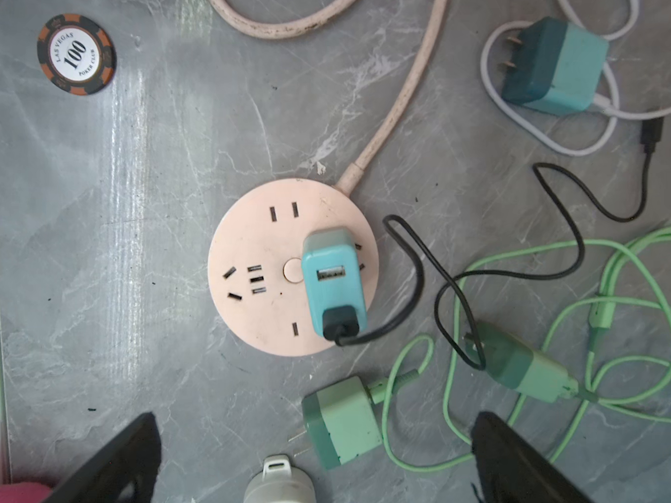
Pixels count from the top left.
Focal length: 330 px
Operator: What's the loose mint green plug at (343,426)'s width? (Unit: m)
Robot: Around 0.045 metres across.
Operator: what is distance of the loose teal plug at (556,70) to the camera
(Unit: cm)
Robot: 19.4 centimetres.
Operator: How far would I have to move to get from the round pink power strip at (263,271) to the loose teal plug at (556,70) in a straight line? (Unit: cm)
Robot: My estimate is 20.2 centimetres.
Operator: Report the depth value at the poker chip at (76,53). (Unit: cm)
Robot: Its depth is about 18.8 centimetres.
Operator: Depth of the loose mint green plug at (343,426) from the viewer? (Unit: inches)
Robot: The camera is 8.6 inches from the loose mint green plug at (343,426).
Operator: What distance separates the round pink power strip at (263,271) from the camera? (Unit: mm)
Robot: The depth is 193 millimetres.
